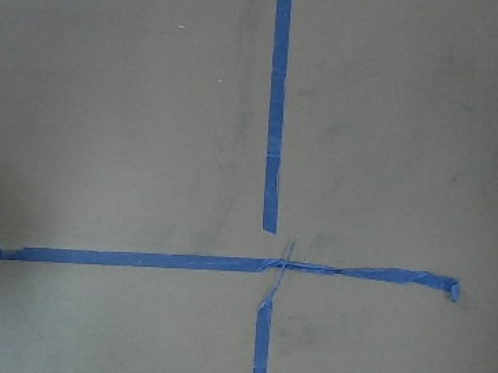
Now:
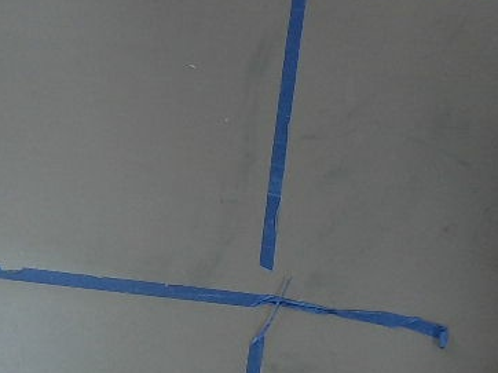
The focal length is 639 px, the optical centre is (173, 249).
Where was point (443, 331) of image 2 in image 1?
[454, 284]
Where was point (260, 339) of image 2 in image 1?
[268, 303]
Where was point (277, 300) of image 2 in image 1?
[282, 264]
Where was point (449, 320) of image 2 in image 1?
[459, 272]
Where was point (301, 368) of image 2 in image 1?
[311, 330]
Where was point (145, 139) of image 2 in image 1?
[137, 107]
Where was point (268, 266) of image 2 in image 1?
[272, 229]
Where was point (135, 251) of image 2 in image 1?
[135, 223]
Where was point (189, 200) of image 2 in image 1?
[186, 167]
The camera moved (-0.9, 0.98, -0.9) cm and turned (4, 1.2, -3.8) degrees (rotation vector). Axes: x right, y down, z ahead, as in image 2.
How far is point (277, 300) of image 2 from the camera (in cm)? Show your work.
Match in image 1: (282, 264)
Lens distortion: small
Corrected for the turn = (282, 264) rotated by (-4, -1.2, 3.8) degrees = (266, 315)
Shift in y = 315 − 300 = 15 px
Pixels from centre = 315 − 249 = 66 px
Depth = (focal length × move down − pixels from centre × move ahead) / shift = (639 × 0.98 − 66 × (-0.9)) / 15 = (626.22 − (-59.4)) / 15 = 685.62 / 15 = 45.7 cm
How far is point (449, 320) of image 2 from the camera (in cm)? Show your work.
Match in image 1: (459, 272)
Lens distortion: small
Corrected for the turn = (459, 272) rotated by (-4, -1.2, 3.8) degrees = (441, 335)
Shift in y = 335 − 320 = 15 px
Pixels from centre = 335 − 249 = 86 px
Depth = (focal length × move down − pixels from centre × move ahead) / shift = (639 × 0.98 − 86 × (-0.9)) / 15 = (626.22 − (-77.4)) / 15 = 703.62 / 15 = 46.9 cm
